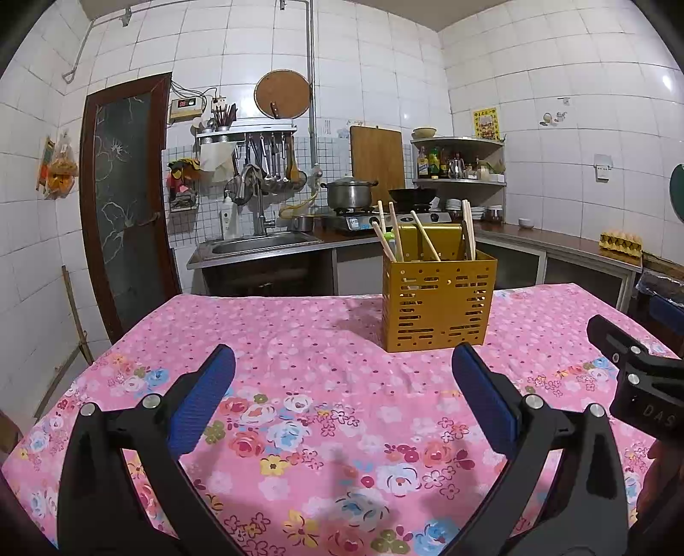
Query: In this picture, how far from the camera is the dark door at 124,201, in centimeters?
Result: 114.5 cm
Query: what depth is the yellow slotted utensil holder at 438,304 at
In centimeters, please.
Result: 32.9 cm
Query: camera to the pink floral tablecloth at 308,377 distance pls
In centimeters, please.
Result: 30.4 cm
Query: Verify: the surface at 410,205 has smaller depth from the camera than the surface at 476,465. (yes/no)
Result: No
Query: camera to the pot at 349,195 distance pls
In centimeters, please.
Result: 134.6 cm
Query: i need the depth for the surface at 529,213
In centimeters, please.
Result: 153.9 cm
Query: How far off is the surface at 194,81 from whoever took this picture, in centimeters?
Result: 110.6 cm
